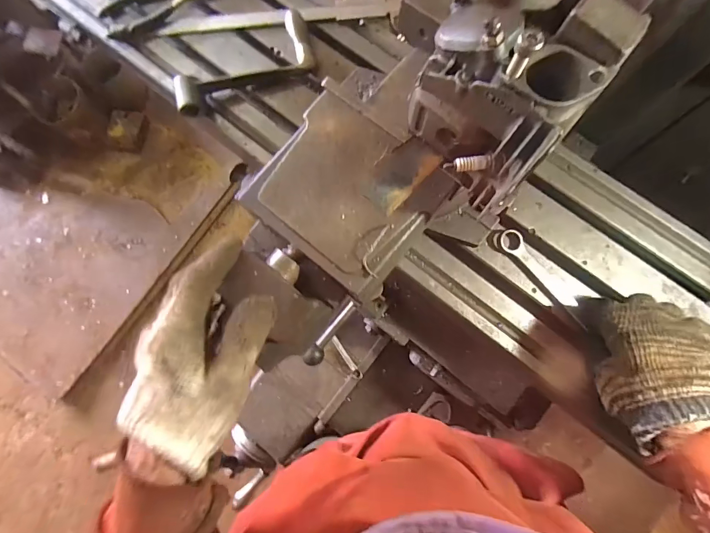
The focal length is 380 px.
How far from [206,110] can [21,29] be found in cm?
133.9

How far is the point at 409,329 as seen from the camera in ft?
1.732

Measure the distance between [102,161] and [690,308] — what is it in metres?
1.563

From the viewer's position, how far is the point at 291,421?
59.6cm

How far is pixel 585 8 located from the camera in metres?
0.214

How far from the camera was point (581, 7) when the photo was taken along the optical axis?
0.706 feet

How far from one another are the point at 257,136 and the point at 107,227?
112.4 centimetres

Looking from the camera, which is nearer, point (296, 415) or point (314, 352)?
point (314, 352)

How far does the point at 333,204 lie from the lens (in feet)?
1.046

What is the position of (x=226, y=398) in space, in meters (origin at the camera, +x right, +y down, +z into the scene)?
(-0.086, 0.088, 0.255)

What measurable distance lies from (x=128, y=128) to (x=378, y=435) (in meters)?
1.378

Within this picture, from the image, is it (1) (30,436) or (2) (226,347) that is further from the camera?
(1) (30,436)

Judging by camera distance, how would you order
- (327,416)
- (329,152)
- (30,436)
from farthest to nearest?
(30,436) > (327,416) > (329,152)

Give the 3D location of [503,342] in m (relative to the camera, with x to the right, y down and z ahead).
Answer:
(0.166, 0.085, 0.435)

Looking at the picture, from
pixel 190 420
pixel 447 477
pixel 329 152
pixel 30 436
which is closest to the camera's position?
pixel 190 420

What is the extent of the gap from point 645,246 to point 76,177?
5.179 ft

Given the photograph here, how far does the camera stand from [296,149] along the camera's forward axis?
12.83 inches

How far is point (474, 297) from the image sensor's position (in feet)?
1.471

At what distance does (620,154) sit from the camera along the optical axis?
2.141 feet

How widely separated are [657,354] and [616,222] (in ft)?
0.609

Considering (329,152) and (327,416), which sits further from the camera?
(327,416)

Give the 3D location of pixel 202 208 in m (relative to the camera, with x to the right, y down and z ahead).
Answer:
(-0.558, -0.212, 1.378)

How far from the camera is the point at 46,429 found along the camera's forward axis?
1.225m
